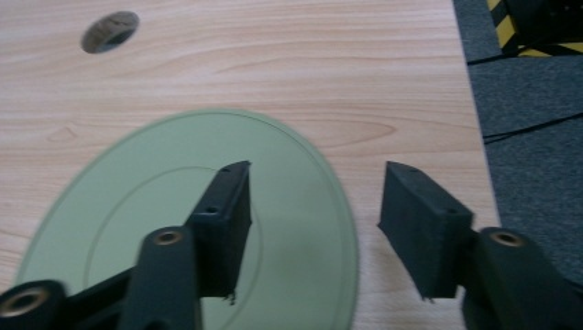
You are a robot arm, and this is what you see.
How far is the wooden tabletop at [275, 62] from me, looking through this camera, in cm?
18.5
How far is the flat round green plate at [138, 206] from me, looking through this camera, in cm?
14.6
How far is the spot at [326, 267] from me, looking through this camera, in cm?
11.8
